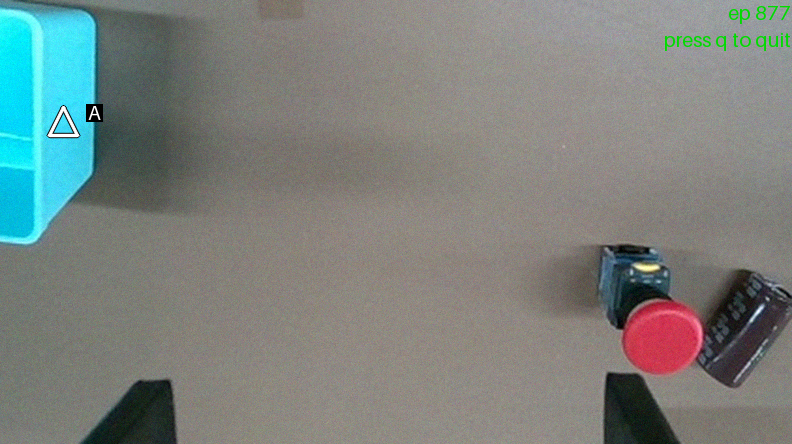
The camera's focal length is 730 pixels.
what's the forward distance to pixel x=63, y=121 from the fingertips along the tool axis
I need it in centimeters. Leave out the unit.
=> 18.5
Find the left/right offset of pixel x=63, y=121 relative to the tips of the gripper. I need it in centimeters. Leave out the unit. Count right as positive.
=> -17.0
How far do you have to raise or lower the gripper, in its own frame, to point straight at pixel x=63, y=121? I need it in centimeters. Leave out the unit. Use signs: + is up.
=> +4.5
